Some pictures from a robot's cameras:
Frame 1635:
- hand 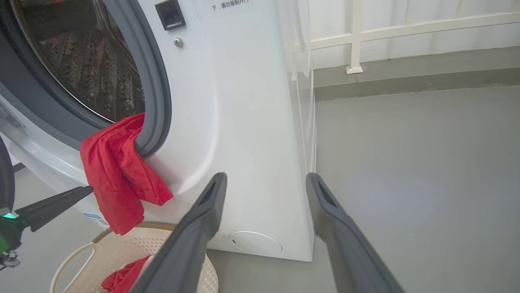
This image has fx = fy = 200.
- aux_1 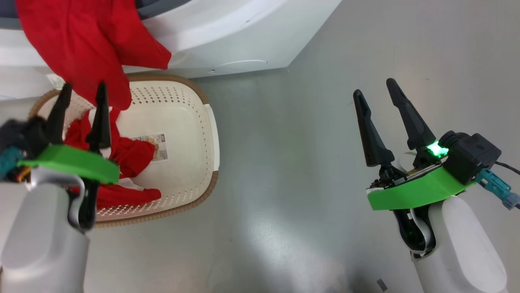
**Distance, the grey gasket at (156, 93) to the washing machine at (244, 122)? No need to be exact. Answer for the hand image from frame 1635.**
0.11 m

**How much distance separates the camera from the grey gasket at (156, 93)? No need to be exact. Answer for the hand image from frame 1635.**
0.22 m

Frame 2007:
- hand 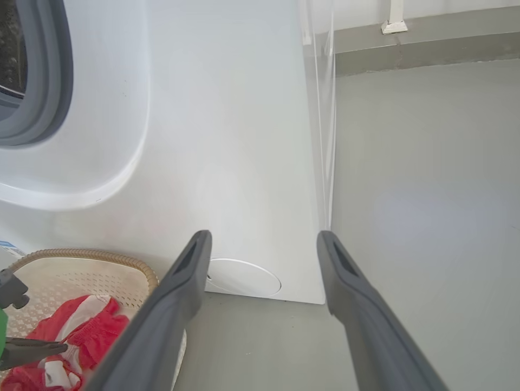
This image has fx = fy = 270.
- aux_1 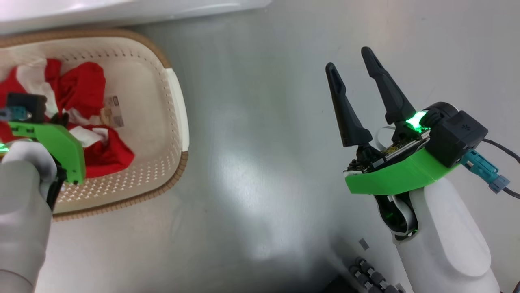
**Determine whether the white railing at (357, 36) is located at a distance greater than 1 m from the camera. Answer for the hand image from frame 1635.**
no

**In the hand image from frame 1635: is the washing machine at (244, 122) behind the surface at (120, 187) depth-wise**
no

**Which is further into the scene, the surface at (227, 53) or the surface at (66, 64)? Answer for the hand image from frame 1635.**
the surface at (66, 64)

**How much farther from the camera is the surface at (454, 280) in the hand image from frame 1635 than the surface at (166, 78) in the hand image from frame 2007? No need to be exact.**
0.17 m

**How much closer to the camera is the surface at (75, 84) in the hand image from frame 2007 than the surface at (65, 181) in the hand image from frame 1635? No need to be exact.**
0.20 m

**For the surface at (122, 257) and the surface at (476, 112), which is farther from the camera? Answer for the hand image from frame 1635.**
the surface at (476, 112)

